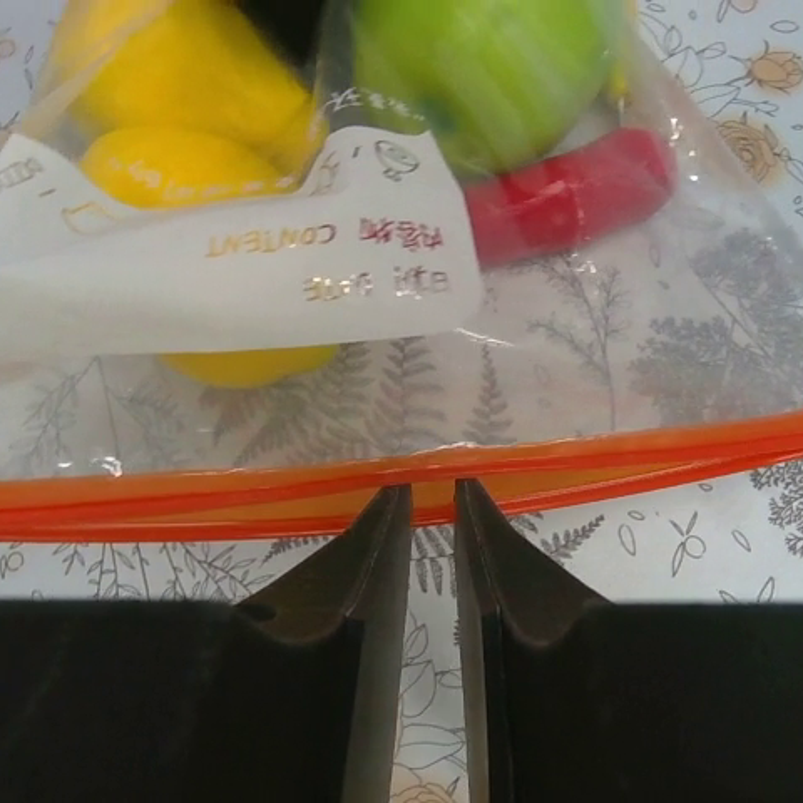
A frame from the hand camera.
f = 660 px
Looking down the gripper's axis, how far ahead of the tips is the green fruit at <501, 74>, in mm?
103 mm forward.
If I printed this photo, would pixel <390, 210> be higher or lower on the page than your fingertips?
Pixel <390, 210> is higher in the photo.
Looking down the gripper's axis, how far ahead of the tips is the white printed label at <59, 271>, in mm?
13 mm forward.
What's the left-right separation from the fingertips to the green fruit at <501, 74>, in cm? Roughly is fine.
About 2 cm right, I think.
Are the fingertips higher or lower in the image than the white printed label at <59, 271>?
The fingertips are lower in the image.
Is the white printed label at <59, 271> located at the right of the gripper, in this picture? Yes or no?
No
